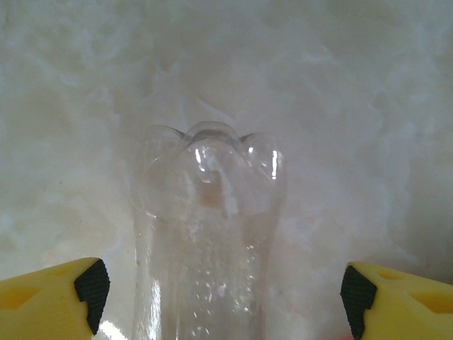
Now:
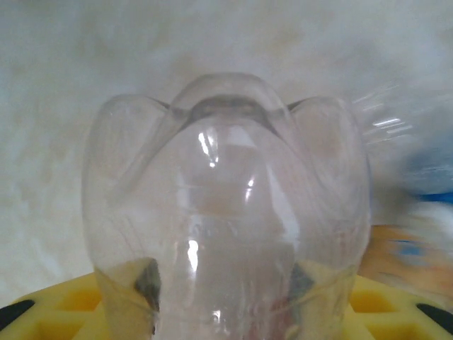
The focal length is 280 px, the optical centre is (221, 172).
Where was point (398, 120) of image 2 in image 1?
out of view
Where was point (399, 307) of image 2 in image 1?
on the gripper
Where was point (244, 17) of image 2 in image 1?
out of view
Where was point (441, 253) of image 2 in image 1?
out of view
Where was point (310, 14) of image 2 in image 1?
out of view
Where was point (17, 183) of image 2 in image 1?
[112, 89]
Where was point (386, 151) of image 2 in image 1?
out of view
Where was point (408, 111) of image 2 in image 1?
out of view
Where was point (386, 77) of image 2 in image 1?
out of view
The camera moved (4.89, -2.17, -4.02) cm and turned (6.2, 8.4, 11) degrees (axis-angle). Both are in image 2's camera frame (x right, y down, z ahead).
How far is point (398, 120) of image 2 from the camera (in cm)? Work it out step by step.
Same point in image 1: out of view, so can't triangulate
Estimated depth ≈ 23.8 cm
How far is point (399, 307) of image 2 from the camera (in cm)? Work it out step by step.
Same point in image 1: it moves with the camera, so can't triangulate
Estimated depth ≈ 6.2 cm
